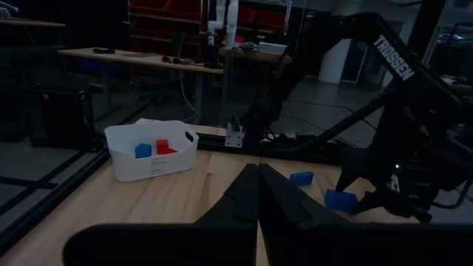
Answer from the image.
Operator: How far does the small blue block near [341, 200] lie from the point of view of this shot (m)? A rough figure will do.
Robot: Somewhere near 0.51 m.
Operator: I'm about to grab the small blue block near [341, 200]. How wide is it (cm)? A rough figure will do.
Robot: Around 4 cm across.
